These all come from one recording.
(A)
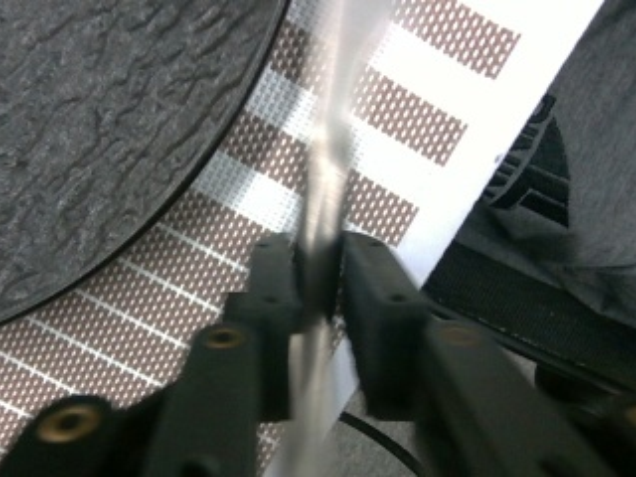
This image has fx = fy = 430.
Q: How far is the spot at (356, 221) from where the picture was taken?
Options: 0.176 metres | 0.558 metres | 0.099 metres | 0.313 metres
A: 0.099 metres
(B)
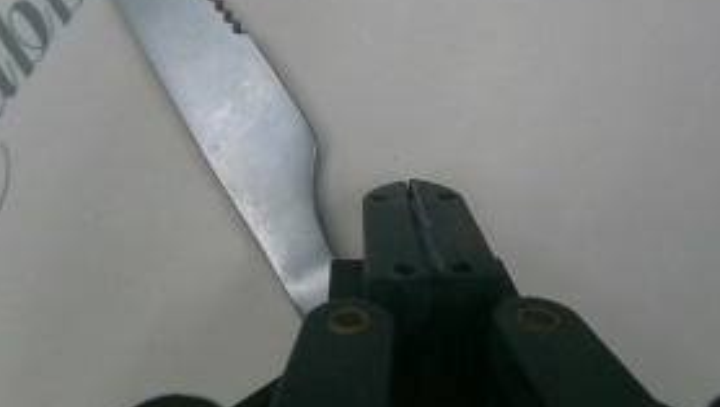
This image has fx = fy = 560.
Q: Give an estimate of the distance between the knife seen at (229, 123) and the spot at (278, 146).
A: 0.011 metres.
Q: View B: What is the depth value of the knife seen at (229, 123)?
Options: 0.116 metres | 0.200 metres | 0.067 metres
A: 0.116 metres
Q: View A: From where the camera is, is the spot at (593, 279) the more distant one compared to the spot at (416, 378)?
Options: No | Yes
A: Yes
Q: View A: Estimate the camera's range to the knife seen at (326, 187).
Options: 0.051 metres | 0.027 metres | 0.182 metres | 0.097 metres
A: 0.097 metres
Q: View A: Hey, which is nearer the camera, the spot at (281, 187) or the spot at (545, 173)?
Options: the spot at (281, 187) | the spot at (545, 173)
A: the spot at (281, 187)
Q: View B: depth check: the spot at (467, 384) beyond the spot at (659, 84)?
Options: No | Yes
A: No
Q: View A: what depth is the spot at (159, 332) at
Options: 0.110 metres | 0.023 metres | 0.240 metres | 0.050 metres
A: 0.110 metres
